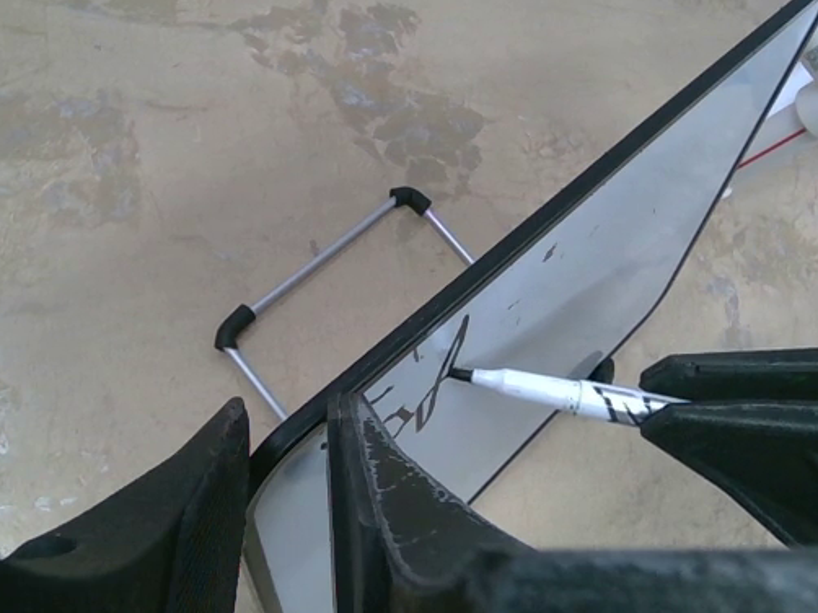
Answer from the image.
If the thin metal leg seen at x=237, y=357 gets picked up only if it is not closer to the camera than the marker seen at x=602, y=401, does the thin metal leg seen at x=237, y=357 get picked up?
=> yes
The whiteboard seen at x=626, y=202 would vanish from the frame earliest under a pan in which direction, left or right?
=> left
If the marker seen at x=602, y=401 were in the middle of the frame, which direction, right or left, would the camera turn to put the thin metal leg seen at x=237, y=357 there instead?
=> left
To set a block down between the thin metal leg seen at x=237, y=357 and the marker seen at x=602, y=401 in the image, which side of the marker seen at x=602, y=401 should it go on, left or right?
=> left
